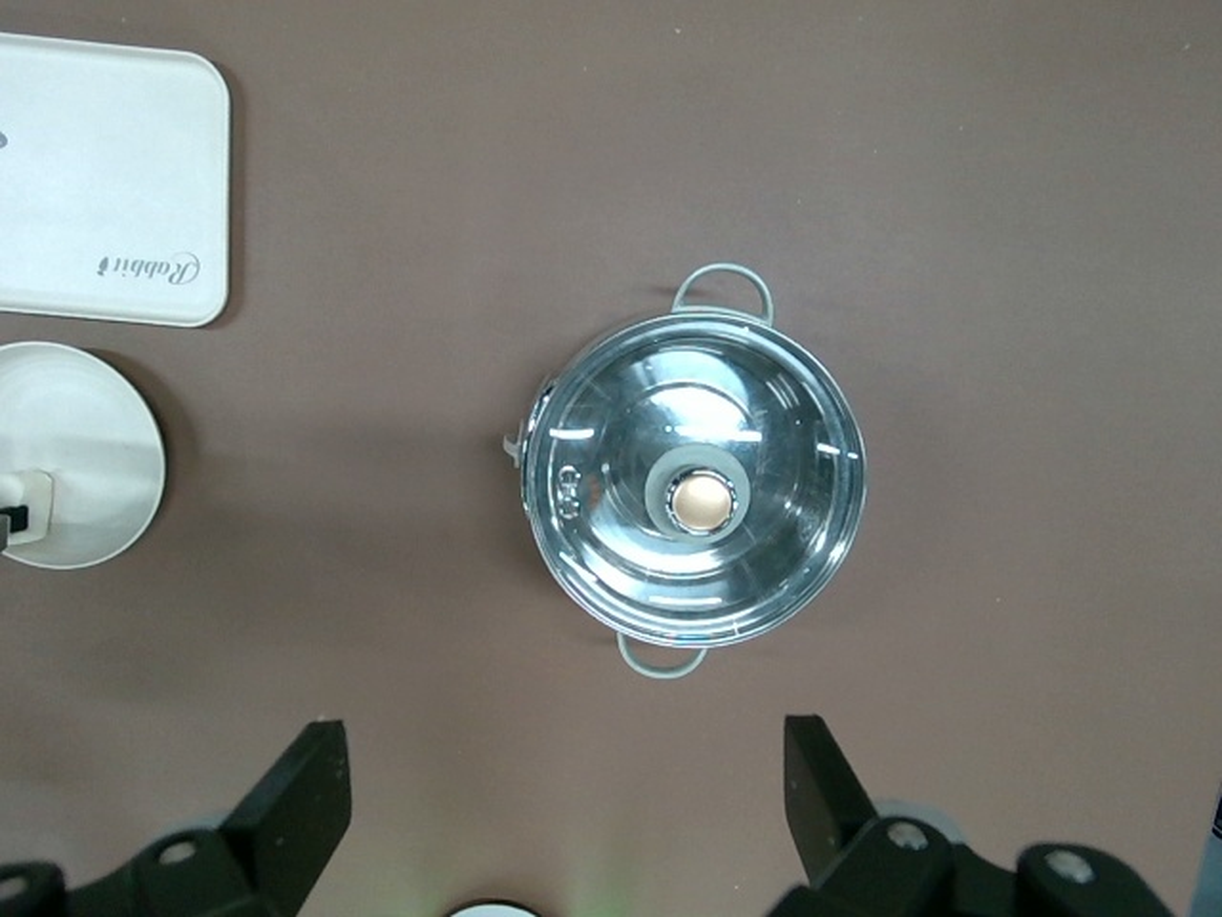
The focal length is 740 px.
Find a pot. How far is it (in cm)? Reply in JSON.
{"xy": [695, 499], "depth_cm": 47.1}
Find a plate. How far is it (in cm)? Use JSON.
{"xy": [88, 447], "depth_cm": 65.0}
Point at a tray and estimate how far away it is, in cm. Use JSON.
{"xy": [107, 182], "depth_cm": 61.7}
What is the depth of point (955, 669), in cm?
68.0
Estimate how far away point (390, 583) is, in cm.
67.2
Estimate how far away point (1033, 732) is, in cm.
68.9
